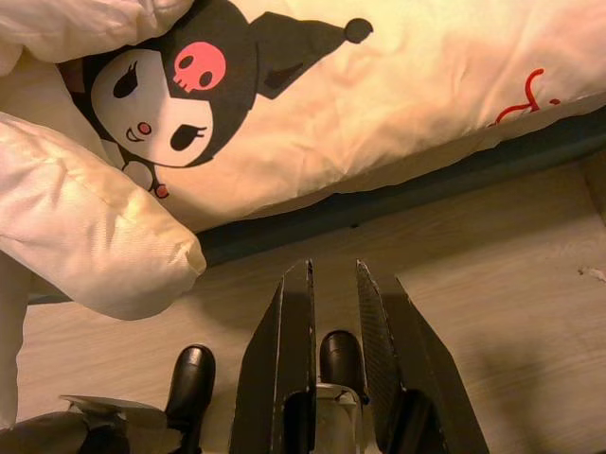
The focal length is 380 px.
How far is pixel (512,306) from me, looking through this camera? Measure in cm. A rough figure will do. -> The camera is separated from pixel (512,306) by 70 cm.
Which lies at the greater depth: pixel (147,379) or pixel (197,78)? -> From the camera's viewpoint, the farther of pixel (147,379) and pixel (197,78) is pixel (147,379).
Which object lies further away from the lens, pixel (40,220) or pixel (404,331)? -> For pixel (40,220) versus pixel (404,331), the deeper object is pixel (40,220).
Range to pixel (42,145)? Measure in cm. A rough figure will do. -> In this image, the depth of pixel (42,145) is roughly 18 cm.
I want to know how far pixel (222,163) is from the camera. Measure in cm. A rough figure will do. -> Pixel (222,163) appears at a camera distance of 28 cm.
